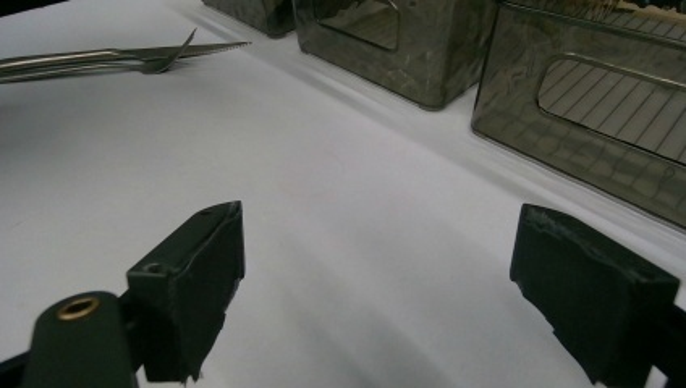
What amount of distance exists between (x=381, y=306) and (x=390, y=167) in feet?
0.277

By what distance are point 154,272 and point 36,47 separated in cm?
42.7

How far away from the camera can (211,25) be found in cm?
36.5

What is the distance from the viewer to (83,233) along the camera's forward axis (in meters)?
0.184

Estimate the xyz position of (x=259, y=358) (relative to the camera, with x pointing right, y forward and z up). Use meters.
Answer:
(-0.032, 0.135, -0.063)

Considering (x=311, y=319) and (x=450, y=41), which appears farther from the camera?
(x=450, y=41)

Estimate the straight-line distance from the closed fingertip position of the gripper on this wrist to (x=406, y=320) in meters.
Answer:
0.055

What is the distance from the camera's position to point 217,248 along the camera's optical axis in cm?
7.7

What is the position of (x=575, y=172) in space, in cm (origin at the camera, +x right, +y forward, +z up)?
(12.1, 18.2, 1.1)

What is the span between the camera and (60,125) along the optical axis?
0.841ft

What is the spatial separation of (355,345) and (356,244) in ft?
0.154

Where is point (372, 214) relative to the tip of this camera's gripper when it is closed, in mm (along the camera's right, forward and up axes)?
(7, 67, -4)

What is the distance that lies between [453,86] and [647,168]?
116 millimetres

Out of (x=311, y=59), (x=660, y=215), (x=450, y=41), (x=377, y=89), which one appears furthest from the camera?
(x=311, y=59)

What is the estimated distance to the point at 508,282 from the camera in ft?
0.487

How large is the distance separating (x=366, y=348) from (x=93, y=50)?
14.19 inches

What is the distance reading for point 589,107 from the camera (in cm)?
22.0

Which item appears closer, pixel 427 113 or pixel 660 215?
pixel 660 215

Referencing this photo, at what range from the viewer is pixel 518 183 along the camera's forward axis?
186 millimetres

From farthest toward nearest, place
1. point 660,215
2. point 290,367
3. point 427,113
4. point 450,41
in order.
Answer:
point 427,113, point 450,41, point 660,215, point 290,367

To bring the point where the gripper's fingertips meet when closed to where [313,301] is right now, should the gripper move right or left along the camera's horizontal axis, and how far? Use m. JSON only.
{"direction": "left", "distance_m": 0.021}

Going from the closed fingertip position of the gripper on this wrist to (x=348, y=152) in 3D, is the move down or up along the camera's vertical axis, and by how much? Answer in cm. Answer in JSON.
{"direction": "up", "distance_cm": 3.1}

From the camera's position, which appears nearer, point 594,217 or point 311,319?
point 311,319

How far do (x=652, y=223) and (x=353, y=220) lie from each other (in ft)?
0.459

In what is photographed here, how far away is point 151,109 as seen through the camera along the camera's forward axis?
0.263m

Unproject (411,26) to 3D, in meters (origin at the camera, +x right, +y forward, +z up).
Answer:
(0.041, 0.208, 0.099)

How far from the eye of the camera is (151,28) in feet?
1.207
